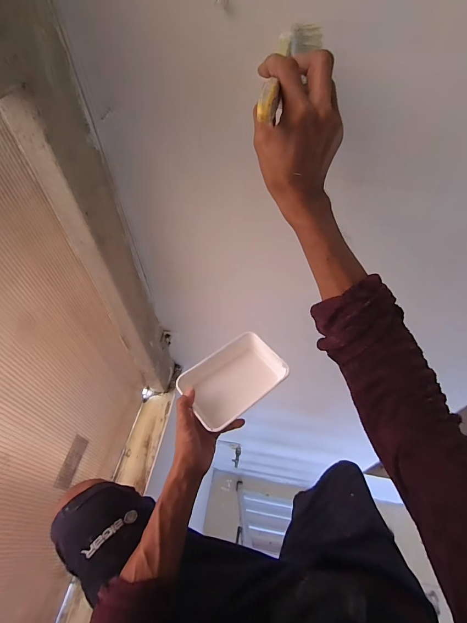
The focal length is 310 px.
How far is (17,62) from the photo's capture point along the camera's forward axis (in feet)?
1.02

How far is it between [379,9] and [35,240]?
0.63 meters

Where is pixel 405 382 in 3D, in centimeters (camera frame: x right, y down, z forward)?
(16.0, 6.6, 28.6)

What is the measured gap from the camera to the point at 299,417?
5.036 ft

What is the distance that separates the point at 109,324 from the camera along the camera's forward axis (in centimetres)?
65.9

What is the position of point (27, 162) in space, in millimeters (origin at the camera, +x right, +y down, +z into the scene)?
(-267, -193, 399)

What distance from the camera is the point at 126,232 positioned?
1.956 feet

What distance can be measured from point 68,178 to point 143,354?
0.46 m

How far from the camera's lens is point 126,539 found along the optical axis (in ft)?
1.35

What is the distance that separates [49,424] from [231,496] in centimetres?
196.4

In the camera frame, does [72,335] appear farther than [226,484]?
No

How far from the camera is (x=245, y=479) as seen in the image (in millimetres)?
2169

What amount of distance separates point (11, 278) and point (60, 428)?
0.30 m

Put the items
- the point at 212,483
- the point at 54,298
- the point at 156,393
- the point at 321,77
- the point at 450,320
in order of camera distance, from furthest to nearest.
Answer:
the point at 212,483
the point at 156,393
the point at 450,320
the point at 54,298
the point at 321,77

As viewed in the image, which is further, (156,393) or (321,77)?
(156,393)

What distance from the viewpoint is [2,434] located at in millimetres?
436

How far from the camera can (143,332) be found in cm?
72.6

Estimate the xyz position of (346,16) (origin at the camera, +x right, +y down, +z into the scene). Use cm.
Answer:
(18.2, -47.5, 49.5)

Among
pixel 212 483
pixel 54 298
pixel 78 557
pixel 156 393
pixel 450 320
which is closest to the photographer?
pixel 78 557

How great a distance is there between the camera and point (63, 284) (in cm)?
50.6

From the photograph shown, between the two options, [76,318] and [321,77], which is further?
[76,318]

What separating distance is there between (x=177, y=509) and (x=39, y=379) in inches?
11.44

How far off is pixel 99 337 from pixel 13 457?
246mm
